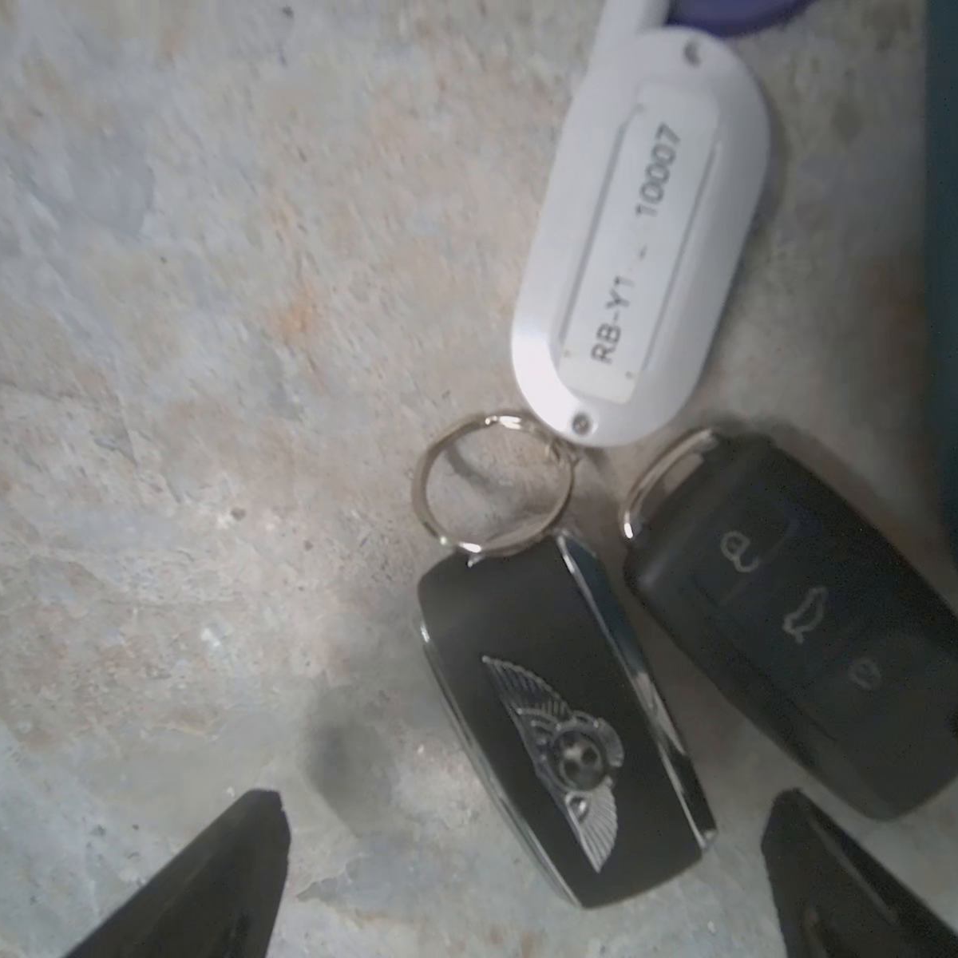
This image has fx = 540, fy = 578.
Query: Which direction must the white tag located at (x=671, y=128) be moved, horizontally, to be centred in the photograph?
Result: left
Query: Which vertical direction in the image is the white tag from the car key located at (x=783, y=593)? Answer up or down.
Result: up
Query: Holding the camera still, in which sideways direction must the car key be moved to be centred in the image?
Result: left
Query: Is the white tag narrow enough for a parallel gripper with a 1 in stroke?
Result: Yep
